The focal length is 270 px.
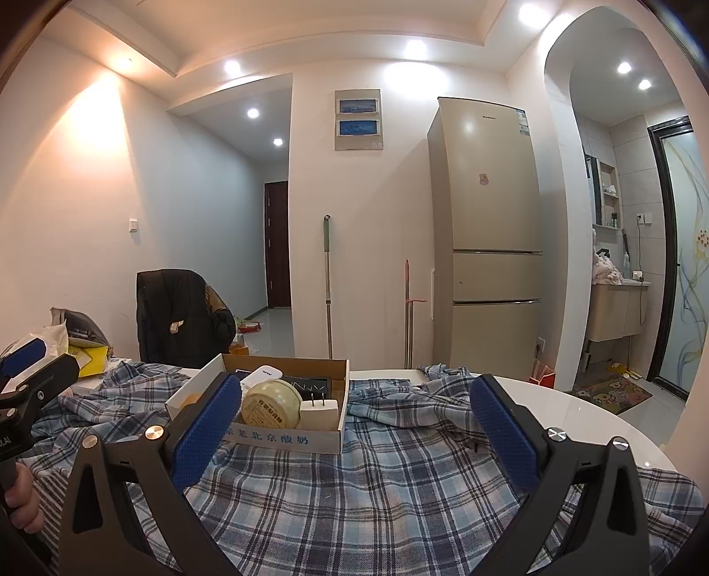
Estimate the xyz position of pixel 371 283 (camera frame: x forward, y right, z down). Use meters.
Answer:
(1.734, 0.116, -0.081)

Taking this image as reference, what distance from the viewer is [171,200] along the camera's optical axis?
6.551 ft

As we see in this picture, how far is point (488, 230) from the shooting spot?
3.810 ft

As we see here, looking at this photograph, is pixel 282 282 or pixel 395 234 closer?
pixel 395 234

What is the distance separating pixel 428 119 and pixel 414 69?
1.588 feet

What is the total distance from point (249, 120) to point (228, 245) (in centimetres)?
157.5

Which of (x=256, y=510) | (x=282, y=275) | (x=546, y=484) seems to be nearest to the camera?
(x=546, y=484)

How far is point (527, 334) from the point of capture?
48.45 inches

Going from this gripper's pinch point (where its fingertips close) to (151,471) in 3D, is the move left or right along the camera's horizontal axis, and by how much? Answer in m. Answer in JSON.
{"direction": "left", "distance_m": 0.052}

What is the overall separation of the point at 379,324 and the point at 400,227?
2.075ft

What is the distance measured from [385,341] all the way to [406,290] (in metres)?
0.44

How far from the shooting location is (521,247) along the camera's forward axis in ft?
3.79

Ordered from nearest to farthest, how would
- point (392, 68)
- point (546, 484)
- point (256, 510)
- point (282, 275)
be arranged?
point (546, 484) < point (256, 510) < point (392, 68) < point (282, 275)

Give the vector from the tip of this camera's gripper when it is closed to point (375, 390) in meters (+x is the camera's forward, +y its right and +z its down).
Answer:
(0.276, 0.033, 0.110)

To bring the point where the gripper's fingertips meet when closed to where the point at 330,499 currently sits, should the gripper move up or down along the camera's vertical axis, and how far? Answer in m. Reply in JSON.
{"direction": "down", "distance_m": 0.157}

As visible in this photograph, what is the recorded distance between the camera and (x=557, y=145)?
111.1 cm

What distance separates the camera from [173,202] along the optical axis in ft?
6.64

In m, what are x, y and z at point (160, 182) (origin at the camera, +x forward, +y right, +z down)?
(1.796, -1.695, -0.994)

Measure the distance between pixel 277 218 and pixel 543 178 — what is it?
3.90m

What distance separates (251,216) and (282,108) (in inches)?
76.30

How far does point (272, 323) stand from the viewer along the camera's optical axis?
357.5 cm

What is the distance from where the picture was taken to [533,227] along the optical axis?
3.714 feet

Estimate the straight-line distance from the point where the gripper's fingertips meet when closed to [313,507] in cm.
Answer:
17.7

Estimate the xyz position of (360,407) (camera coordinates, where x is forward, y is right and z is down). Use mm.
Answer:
(371, 10, 161)

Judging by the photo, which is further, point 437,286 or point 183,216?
point 183,216

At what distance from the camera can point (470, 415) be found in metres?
0.27

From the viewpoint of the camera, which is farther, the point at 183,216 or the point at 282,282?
the point at 282,282
